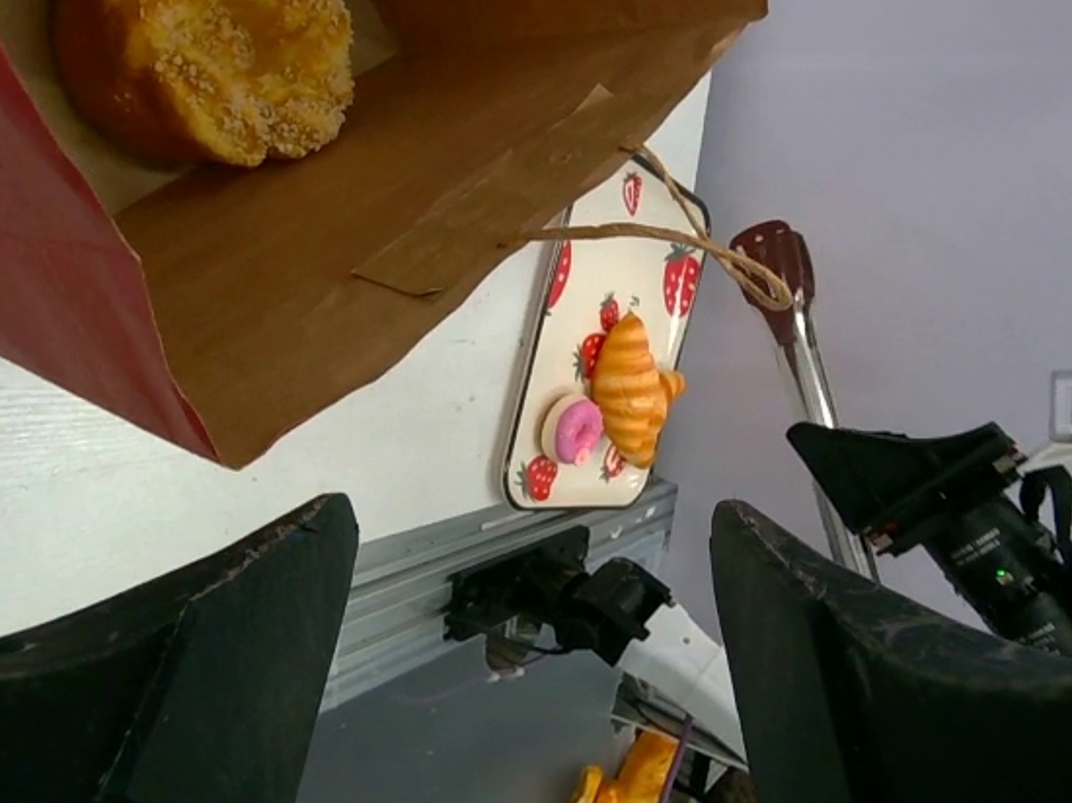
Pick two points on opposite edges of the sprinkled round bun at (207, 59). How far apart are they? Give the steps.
Real size ≈ 13.1 cm
Edges: (57, 59), (347, 59)
Apparent size = 347 − 57 = 290 px
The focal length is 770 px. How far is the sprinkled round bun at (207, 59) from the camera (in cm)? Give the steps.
Depth = focal length × real size ÷ apparent size = 770 × 13.1 ÷ 290 = 34.8 cm
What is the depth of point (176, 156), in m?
0.376
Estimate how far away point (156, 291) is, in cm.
29.9
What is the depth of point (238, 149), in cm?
35.7
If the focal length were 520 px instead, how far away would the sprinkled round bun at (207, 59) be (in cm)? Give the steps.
Depth = focal length × real size ÷ apparent size = 520 × 13.1 ÷ 290 = 23.5 cm
